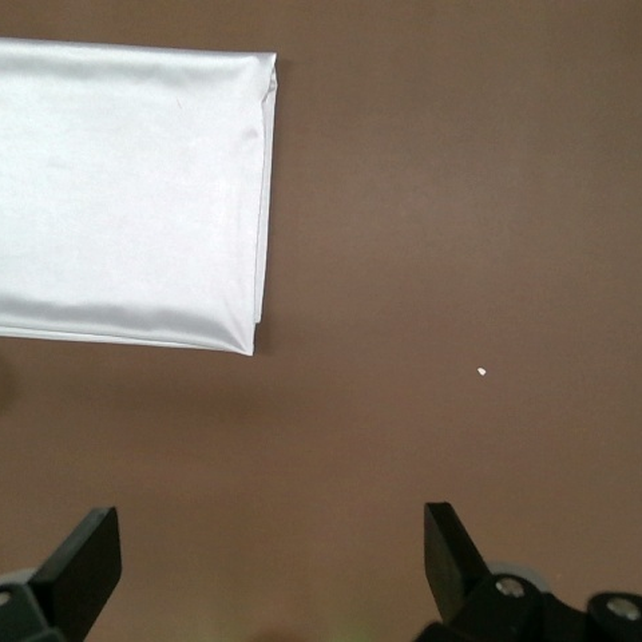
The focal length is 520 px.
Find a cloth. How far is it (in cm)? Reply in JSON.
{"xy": [74, 190], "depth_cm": 61.9}
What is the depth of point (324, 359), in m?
0.642
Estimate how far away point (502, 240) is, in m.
0.617
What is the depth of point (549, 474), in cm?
65.5
